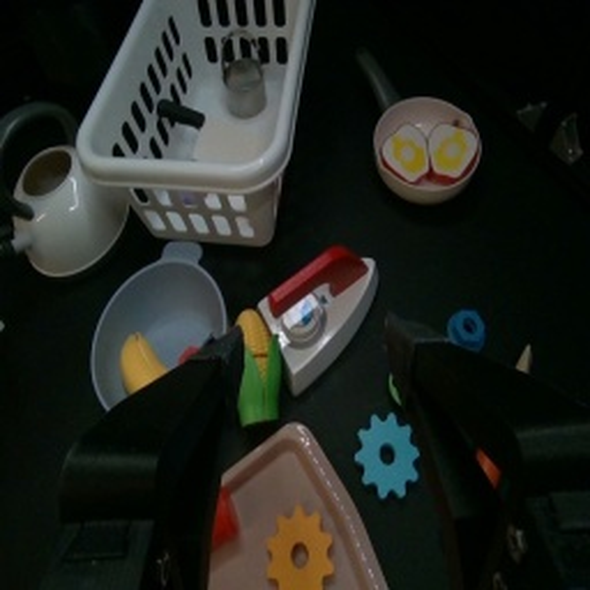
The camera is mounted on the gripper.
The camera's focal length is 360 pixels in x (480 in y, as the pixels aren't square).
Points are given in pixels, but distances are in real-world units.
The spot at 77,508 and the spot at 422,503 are 269 mm apart.
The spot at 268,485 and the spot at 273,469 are 10 mm apart.
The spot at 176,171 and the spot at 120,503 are 266 mm apart.
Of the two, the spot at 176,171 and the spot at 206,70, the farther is the spot at 206,70.
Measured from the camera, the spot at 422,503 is 280 mm away.
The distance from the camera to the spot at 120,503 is 69 mm.
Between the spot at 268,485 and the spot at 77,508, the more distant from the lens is the spot at 268,485.
